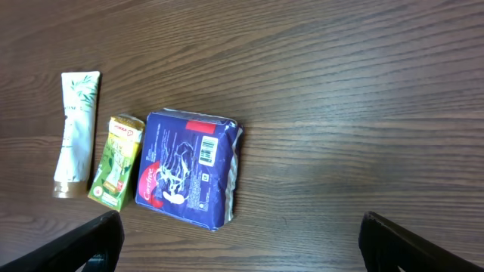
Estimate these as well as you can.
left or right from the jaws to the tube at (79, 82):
left
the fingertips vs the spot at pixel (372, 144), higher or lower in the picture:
lower
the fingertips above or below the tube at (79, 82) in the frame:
below
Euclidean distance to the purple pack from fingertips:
20.2 cm
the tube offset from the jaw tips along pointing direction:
34.2 cm
